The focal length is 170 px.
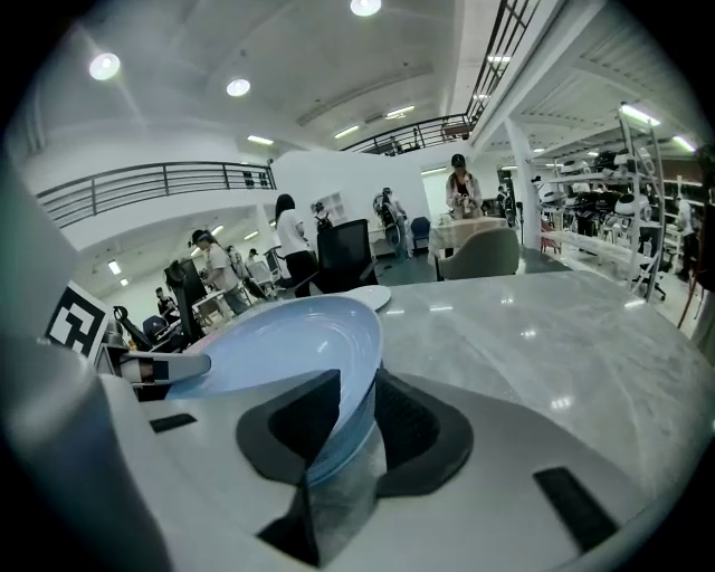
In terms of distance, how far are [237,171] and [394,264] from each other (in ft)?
14.909

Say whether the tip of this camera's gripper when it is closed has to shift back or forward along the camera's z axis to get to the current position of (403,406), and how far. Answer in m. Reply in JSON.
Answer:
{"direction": "back", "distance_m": 0.032}

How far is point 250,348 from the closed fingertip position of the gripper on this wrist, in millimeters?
143

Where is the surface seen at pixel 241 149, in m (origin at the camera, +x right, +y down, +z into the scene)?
(-3.792, -4.531, 3.890)

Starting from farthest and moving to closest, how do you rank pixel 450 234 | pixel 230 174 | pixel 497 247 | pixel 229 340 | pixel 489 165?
pixel 489 165 → pixel 230 174 → pixel 450 234 → pixel 497 247 → pixel 229 340

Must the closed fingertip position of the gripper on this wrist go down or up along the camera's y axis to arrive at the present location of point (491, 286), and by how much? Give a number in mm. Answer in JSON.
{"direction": "up", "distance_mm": 57}

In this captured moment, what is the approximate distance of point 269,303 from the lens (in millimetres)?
630

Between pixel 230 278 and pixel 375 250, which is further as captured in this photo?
pixel 375 250

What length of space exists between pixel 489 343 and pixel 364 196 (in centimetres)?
404.9

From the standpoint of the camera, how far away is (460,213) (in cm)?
175.9

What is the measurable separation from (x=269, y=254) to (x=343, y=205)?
81.90 inches

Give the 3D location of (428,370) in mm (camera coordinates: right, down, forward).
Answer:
(85, 100, 185)

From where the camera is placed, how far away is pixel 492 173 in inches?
155.00

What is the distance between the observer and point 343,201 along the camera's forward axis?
3746 mm

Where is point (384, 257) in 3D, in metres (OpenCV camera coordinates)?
(0.653, -0.774, 4.149)

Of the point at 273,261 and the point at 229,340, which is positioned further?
the point at 273,261

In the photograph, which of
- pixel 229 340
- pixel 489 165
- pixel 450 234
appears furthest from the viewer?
pixel 489 165

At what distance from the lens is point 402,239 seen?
346.2 cm

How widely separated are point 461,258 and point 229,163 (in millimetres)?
5183

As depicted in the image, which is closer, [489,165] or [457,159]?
[457,159]

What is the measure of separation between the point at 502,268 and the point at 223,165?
5.374 meters

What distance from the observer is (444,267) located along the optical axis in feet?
2.861

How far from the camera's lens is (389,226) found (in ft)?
11.309

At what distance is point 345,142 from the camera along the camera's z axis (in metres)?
6.158

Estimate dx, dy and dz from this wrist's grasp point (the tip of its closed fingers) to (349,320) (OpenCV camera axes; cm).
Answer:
(-0.3, -2.1, 6.2)

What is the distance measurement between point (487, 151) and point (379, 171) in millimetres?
3466

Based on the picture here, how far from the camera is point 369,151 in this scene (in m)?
4.386
